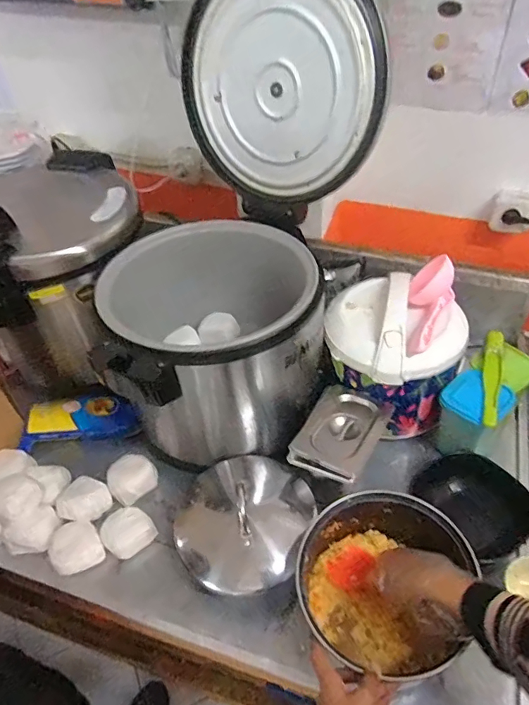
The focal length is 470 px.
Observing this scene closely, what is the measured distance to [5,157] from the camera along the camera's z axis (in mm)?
1046

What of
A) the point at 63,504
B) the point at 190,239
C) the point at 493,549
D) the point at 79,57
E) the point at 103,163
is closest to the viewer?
the point at 493,549

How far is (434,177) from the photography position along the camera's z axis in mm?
1145

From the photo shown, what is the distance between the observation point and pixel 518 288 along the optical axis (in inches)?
37.34

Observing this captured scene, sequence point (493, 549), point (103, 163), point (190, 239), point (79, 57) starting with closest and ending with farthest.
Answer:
1. point (493, 549)
2. point (190, 239)
3. point (103, 163)
4. point (79, 57)

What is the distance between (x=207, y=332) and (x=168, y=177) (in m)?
0.57

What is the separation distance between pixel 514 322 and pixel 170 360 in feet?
2.60

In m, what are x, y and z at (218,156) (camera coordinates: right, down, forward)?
(-0.085, -0.366, 0.892)

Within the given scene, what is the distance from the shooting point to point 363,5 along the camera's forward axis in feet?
2.13

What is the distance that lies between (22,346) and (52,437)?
0.21 m

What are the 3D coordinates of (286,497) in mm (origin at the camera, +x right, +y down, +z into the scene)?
(38, 245, 770)

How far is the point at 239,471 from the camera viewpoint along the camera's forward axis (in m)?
0.85

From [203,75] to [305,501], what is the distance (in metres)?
0.75

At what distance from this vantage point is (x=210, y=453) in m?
0.85

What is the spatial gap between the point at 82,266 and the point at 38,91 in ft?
2.60

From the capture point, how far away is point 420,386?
78.6cm

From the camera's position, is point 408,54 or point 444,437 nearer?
point 444,437

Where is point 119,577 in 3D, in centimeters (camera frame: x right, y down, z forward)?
(-23.3, 36.3, 74.9)

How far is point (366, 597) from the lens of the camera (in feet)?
2.21

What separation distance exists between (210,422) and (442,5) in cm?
88.0

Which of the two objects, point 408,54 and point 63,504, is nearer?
point 63,504

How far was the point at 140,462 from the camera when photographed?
84.7 centimetres
